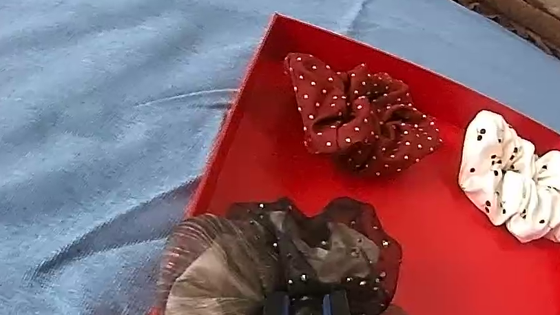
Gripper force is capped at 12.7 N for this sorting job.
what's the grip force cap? 12.7 N
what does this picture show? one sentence A wrist camera view of dotted fabric scrunchies in a red tray on a blue cloth.
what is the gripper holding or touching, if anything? looks like the sheer black scrunchie, contact not clear
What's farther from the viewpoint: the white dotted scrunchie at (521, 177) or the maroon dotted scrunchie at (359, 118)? The white dotted scrunchie, by depth.
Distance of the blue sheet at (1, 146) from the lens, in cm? Roughly 17.3 cm.
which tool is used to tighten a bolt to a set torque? a torque wrench
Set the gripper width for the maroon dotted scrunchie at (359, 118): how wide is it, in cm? 8.2 cm or so.
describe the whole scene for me A red tray sits on a light blue cloth with several fabric scrunchies in and around it. A maroon one with pale dots is near the top, a white one with dark dots is cut off at the right, and a sheer black dotted one is at the bottom by the gripper tips. A pale sheer, streaky patch shows beside the black one, and something brown is in the top right corner.
